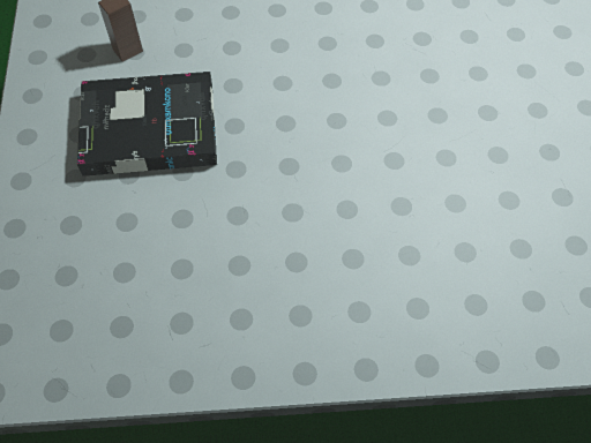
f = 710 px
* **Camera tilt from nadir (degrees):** 28 deg
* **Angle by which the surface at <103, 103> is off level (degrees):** 0 deg
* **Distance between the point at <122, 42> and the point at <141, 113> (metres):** 0.098 m
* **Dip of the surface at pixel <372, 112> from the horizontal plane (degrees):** 0 deg
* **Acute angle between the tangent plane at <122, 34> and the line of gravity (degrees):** 0 deg
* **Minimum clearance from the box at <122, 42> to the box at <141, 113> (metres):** 0.041 m
